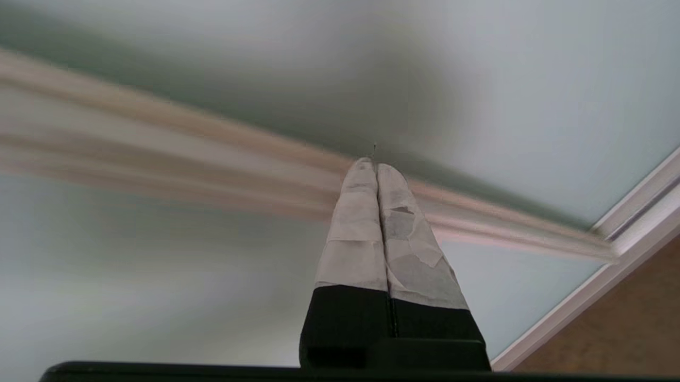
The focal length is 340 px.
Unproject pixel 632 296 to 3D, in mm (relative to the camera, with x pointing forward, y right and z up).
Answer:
(479, 414, -147)

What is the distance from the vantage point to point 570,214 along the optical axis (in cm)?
40.8

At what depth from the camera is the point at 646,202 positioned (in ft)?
1.402

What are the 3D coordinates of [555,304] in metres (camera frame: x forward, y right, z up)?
(0.488, 0.311, -0.161)

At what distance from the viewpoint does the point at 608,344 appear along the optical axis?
49.0 cm

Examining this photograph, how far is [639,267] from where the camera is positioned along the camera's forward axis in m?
0.476

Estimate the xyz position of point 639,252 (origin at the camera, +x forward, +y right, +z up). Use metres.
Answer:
(0.440, 0.390, -0.077)

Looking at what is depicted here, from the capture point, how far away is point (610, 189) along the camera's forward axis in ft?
1.333

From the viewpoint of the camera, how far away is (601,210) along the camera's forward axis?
0.427 meters

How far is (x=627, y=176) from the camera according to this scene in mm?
403

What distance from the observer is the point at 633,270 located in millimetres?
479

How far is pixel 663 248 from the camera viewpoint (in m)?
0.464
